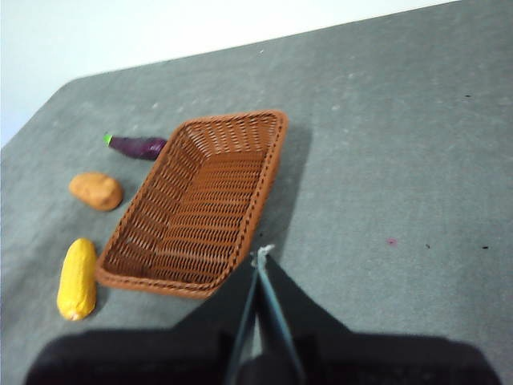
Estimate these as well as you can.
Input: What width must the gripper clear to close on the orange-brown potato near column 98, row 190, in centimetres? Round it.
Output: 5 cm
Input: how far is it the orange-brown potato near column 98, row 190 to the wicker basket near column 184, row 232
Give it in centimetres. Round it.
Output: 17 cm
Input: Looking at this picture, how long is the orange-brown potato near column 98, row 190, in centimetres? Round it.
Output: 8 cm
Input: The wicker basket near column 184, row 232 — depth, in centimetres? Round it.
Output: 50 cm
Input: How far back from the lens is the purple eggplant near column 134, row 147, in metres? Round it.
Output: 0.64 m
